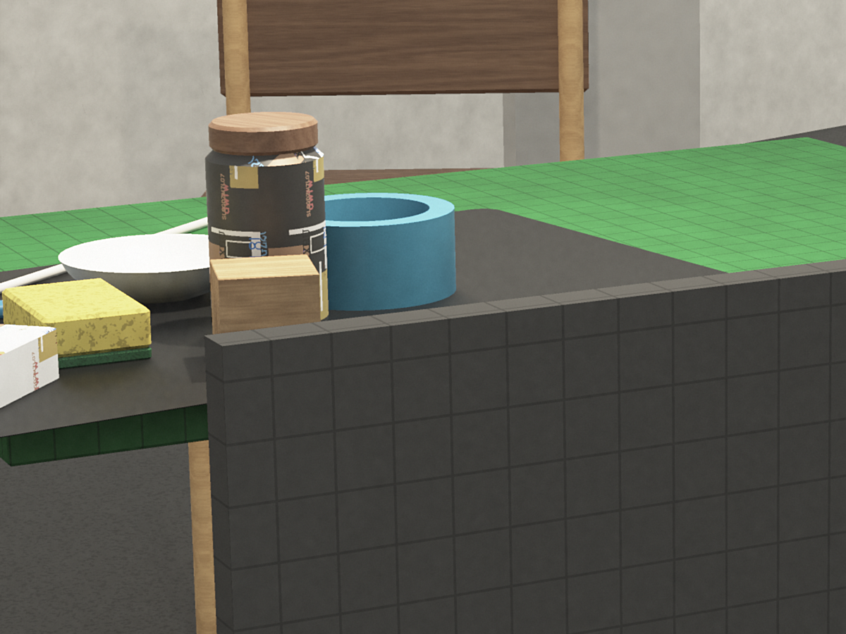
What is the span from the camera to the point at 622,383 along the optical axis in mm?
1126

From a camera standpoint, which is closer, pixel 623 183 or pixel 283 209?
pixel 283 209

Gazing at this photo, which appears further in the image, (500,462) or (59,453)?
(59,453)

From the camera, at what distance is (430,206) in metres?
1.639

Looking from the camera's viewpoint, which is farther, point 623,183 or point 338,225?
point 623,183

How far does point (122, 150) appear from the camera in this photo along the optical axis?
16.818ft

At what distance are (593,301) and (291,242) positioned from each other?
42.2 cm

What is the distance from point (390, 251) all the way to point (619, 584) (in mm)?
478

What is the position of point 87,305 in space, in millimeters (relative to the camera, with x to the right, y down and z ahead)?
(-176, -6, 1496)

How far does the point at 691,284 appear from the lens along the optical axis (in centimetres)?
114.0

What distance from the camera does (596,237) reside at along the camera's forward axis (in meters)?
1.785

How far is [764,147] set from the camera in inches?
82.91

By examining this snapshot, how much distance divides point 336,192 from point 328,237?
0.378m

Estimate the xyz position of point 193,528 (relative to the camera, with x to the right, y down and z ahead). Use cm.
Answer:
(-23.9, 22.0, 296.3)

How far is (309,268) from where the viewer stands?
145.9 cm

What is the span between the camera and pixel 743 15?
6.156 m

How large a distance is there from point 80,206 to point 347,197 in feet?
11.354
